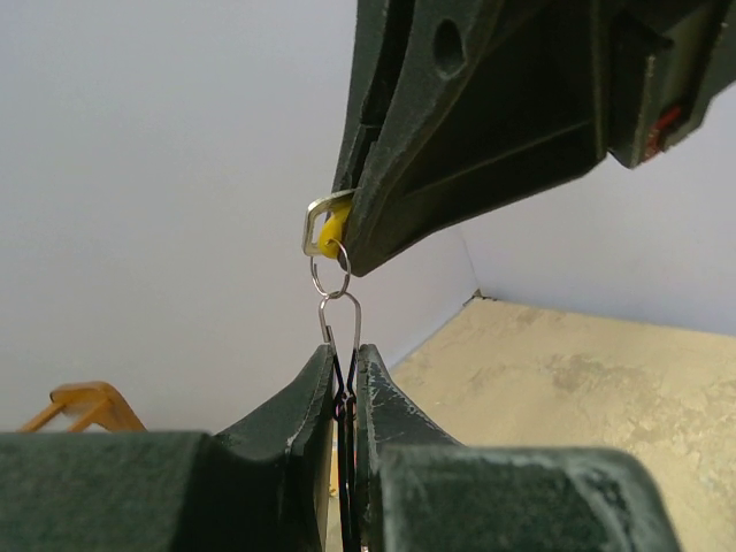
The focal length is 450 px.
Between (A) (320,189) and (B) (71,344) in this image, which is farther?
(A) (320,189)

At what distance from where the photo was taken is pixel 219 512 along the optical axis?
0.036 m

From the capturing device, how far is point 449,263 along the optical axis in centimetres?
95.6

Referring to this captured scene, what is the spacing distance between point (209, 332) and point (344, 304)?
24.0cm

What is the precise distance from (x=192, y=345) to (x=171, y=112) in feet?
1.100

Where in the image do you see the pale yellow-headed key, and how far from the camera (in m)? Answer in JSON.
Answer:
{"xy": [331, 230], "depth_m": 0.132}

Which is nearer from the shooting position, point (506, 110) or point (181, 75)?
point (506, 110)

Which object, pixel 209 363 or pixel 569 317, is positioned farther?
pixel 569 317

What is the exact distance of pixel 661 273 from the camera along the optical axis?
67.4 cm

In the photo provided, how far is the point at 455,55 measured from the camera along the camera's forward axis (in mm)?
78

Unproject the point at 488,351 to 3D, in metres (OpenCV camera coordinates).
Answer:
(0.201, 0.125, 0.787)

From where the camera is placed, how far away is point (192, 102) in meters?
0.635

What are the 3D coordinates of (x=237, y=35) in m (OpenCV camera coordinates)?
(-0.204, -0.366, 0.663)

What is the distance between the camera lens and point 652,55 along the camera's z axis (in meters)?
0.075

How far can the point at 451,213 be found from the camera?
0.439ft

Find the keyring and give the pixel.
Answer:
(342, 316)

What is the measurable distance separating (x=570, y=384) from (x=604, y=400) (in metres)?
0.056

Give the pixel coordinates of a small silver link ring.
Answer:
(329,276)

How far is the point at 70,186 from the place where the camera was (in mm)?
562

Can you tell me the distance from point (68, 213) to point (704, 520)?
0.784 m
